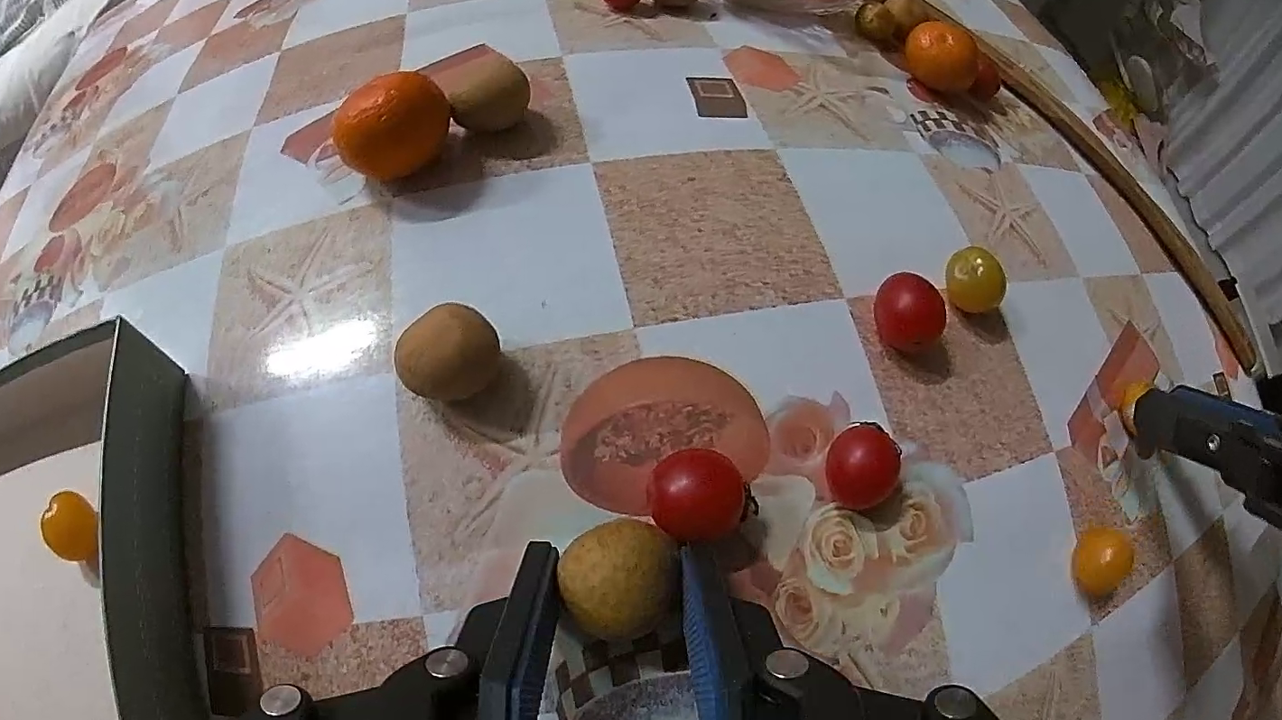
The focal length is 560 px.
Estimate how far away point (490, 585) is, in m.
0.126
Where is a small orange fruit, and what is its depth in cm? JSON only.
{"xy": [388, 129], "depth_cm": 14.0}
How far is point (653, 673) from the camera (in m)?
0.122
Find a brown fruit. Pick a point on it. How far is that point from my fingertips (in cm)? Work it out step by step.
Where the fingertips would meet: at (621, 559), depth: about 13.1 cm
Brown fruit: at (448, 354), depth: about 12.3 cm
Ahead = object depth - fingertip depth = 12.3 - 13.1 = -0.8 cm
Right of the fingertips: about -4.0 cm
Down from the fingertips: about -4.9 cm
Total distance = sqrt(ahead^2 + right^2 + down^2) = sqrt((-0.8)^2 + (-4.0)^2 + (-4.9)^2) = 6.4 cm
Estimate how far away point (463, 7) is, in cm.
20.1
